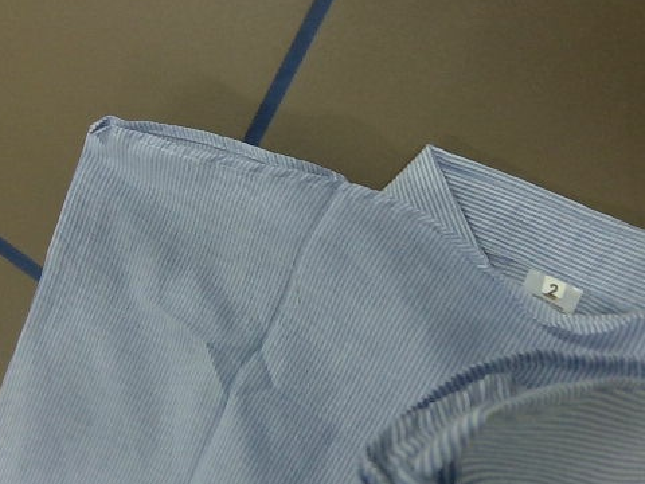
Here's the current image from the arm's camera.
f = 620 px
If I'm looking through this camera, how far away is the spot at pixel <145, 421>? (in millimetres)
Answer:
Around 370 mm
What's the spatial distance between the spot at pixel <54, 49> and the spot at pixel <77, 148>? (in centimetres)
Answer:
Around 6.4 cm
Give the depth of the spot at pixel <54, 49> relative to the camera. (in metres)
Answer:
Around 0.376 m
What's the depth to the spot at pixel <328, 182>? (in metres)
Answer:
Around 0.314 m
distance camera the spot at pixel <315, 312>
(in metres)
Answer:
Around 0.326 m
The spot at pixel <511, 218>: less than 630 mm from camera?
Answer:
Yes
